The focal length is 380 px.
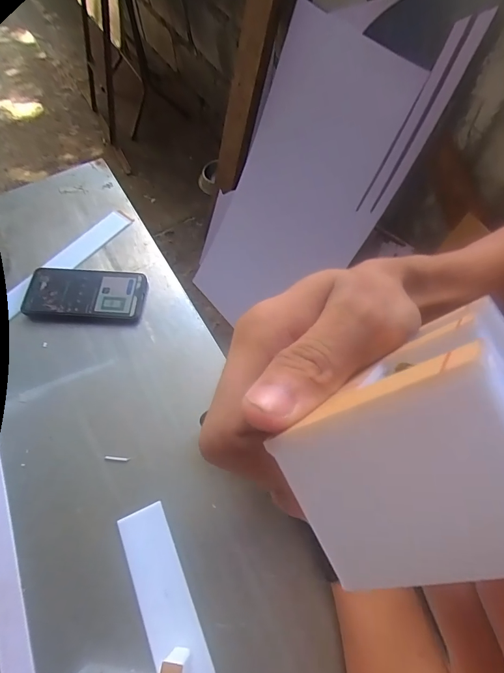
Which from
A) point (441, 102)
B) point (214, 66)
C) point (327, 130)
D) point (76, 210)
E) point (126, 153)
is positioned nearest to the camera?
point (76, 210)

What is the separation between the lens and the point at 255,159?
1.234 metres

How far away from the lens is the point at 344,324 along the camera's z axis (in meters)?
0.122

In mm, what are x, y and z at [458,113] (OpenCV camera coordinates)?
(405, -438, 745)

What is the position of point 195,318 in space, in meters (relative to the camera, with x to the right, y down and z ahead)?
(-0.080, -0.026, 0.542)

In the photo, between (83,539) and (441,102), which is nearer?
(83,539)

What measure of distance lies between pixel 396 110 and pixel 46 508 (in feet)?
3.802

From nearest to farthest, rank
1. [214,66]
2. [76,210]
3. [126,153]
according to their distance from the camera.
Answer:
[76,210] → [214,66] → [126,153]

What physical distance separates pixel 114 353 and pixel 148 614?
303mm

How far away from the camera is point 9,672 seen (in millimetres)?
360

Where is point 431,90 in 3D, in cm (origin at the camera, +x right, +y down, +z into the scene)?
(34.5, -47.3, 73.0)

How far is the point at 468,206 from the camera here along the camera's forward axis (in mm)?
869

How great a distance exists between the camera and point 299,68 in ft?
3.129

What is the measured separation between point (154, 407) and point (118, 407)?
0.146 feet

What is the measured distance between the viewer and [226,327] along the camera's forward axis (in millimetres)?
1439

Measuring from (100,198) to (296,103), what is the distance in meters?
0.671

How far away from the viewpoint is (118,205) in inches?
25.68

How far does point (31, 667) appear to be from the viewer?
36.2cm

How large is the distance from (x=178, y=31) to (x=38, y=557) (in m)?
2.424

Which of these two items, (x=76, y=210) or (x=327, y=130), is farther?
(x=327, y=130)

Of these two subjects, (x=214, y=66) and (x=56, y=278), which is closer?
(x=56, y=278)

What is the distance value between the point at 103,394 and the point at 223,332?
92.6 cm

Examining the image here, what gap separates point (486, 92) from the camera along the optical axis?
0.695 metres
